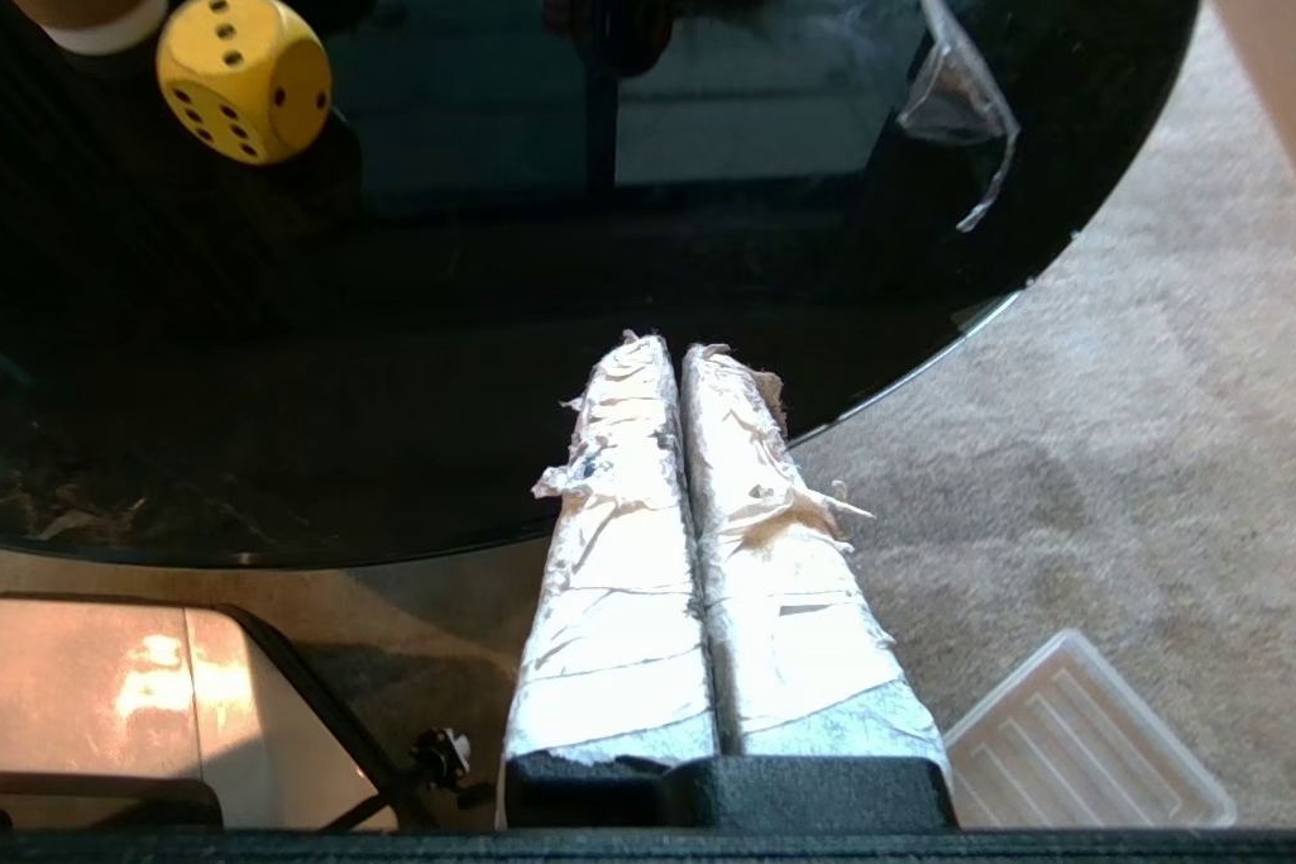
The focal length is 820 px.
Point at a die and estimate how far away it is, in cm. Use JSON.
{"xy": [243, 75], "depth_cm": 30.9}
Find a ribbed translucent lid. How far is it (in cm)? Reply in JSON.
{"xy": [1084, 736], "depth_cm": 66.4}
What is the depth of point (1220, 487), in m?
0.741
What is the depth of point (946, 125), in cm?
36.5
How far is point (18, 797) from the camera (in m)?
0.439
